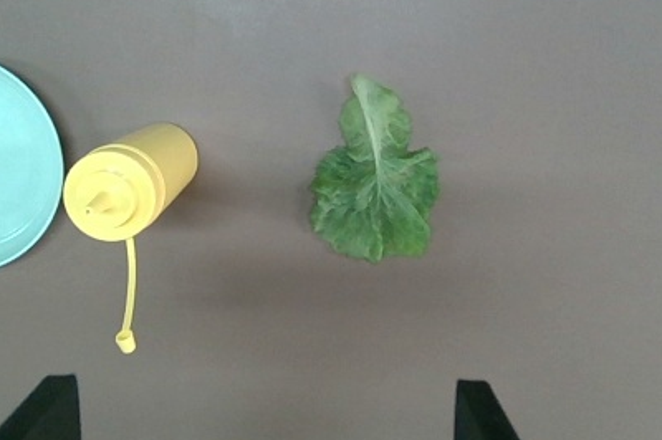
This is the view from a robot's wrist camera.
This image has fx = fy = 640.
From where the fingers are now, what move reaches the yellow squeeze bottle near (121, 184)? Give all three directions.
left by 0.112 m / up by 0.017 m / forward by 0.254 m
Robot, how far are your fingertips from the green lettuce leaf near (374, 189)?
around 0.412 m
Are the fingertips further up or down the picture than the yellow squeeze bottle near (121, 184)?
down
